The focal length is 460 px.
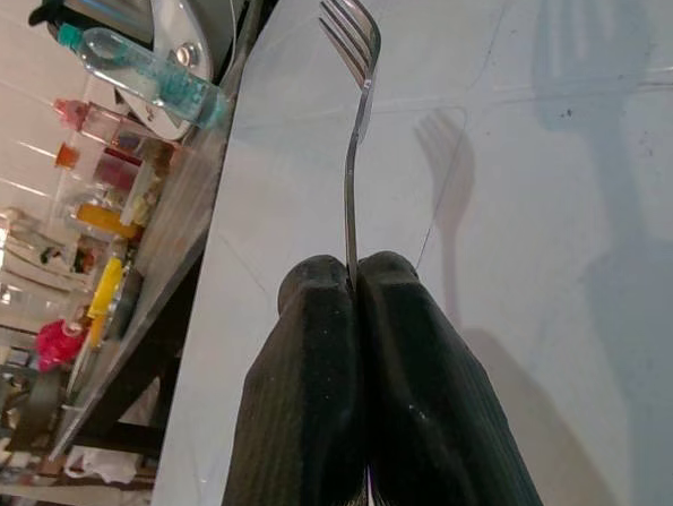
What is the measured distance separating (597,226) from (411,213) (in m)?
0.069

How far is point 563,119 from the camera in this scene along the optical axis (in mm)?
119

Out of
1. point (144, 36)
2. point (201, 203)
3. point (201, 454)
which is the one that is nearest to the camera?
point (201, 454)

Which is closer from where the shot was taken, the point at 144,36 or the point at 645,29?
the point at 645,29

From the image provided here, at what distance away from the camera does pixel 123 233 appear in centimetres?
125.5

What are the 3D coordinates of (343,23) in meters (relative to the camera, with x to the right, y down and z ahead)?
(0.002, -0.075, 0.149)

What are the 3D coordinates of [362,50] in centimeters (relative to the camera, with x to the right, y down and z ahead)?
(0.8, -6.6, 14.8)

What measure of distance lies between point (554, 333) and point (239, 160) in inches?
14.84

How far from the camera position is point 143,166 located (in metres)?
1.198

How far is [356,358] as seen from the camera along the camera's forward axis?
2.55 inches

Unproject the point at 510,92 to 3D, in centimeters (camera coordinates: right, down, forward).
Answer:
(5.2, -4.8, 13.7)

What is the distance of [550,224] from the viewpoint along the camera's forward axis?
112 mm

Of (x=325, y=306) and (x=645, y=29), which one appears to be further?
(x=645, y=29)

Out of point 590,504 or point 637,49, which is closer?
point 590,504

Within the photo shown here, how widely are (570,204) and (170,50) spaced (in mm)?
900

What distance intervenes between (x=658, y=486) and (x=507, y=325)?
0.142 ft

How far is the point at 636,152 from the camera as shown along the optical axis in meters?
0.100

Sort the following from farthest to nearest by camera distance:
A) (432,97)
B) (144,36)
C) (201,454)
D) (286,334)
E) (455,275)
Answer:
(144,36), (201,454), (432,97), (455,275), (286,334)

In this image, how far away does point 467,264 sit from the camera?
131 millimetres

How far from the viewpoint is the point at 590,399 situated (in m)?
0.089

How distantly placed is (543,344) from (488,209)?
0.045 meters

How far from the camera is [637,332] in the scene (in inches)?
3.42

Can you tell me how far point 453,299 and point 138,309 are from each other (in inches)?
30.35
